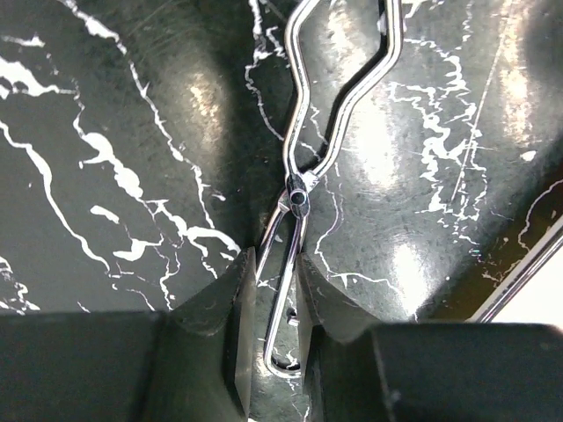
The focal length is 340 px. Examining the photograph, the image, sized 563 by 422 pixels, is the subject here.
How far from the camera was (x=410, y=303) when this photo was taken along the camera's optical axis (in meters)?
0.170

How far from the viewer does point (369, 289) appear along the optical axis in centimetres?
16.5

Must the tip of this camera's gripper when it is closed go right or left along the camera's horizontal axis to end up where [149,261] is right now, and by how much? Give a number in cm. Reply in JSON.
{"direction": "left", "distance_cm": 5.7}

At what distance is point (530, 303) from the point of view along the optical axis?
0.164 meters

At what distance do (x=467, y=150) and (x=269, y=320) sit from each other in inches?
4.64

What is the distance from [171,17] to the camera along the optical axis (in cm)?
10.1

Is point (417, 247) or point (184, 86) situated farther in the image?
point (417, 247)

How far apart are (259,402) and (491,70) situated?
0.704ft

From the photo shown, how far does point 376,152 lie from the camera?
12.6 cm

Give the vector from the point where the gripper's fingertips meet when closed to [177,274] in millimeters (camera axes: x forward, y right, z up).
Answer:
(8, -46, -8)

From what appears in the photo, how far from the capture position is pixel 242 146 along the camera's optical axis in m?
0.124

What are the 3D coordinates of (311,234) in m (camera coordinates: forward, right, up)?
(0.146, 0.012, -0.008)

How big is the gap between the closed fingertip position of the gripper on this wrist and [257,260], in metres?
0.010

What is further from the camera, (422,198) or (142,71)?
(422,198)

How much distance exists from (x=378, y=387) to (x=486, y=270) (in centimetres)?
14.3

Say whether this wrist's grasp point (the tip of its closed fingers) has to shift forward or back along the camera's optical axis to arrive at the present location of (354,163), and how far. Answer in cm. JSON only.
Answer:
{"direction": "back", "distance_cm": 2.1}

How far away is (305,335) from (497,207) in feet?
0.322

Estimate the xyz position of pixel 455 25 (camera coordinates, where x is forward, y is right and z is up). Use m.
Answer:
(0.104, 0.053, 0.058)

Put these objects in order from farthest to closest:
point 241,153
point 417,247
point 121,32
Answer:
1. point 417,247
2. point 241,153
3. point 121,32

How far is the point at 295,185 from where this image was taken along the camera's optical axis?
129 millimetres

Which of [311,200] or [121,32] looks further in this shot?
[311,200]

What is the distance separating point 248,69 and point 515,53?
0.280 feet

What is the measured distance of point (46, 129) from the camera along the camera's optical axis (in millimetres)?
119

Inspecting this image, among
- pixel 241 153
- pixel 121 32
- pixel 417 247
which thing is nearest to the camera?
pixel 121 32

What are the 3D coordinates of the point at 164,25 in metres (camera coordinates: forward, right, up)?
(0.102, -0.036, 0.057)

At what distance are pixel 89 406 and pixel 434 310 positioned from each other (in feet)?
0.577

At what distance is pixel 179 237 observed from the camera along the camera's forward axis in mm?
146
